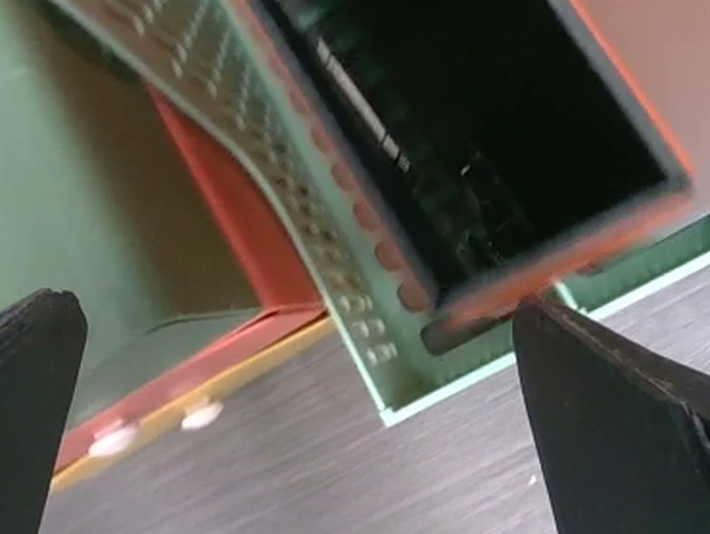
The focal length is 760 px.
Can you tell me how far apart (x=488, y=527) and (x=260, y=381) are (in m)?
0.13

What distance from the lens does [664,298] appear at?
35.0 cm

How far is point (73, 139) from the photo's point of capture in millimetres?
187

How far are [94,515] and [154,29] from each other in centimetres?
28.4

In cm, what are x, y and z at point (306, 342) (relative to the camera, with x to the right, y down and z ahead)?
(-2.5, 3.7, 37.7)

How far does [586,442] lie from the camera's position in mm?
116

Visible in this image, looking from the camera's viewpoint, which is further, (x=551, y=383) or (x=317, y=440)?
(x=317, y=440)

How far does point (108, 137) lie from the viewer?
201 mm

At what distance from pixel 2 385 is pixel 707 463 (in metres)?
0.09

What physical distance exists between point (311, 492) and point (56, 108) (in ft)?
0.85

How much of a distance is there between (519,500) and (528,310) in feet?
0.81

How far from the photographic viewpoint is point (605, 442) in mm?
108

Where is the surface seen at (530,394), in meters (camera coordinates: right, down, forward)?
(0.032, 0.023, 0.142)

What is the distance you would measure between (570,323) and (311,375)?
0.28m

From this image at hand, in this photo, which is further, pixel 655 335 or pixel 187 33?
pixel 655 335

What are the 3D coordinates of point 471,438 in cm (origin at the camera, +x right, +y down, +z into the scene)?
(5.5, 8.1, 37.0)

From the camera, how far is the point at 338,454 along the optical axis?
386mm

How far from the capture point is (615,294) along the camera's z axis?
0.965 feet

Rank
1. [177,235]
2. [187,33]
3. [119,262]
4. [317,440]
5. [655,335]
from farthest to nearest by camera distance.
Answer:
[317,440] > [655,335] > [187,33] > [177,235] > [119,262]

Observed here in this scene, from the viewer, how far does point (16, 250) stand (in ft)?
0.59

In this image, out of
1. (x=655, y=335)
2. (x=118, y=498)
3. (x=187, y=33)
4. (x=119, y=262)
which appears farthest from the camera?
(x=118, y=498)

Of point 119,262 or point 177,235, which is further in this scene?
point 177,235

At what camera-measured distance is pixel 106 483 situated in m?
0.42
